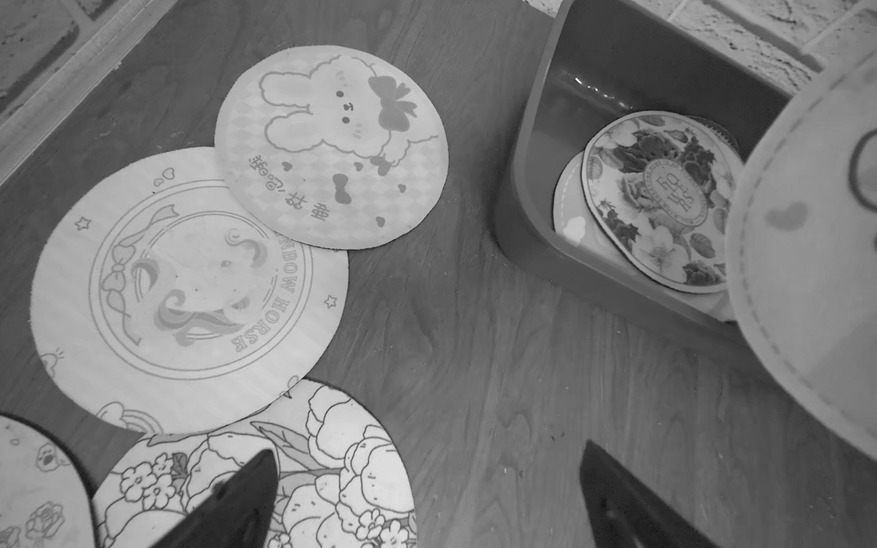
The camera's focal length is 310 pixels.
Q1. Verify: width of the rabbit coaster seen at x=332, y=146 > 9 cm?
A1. Yes.

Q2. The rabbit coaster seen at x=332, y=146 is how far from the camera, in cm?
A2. ~24.2 cm.

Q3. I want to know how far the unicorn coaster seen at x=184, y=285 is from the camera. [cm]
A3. ~19.4 cm.

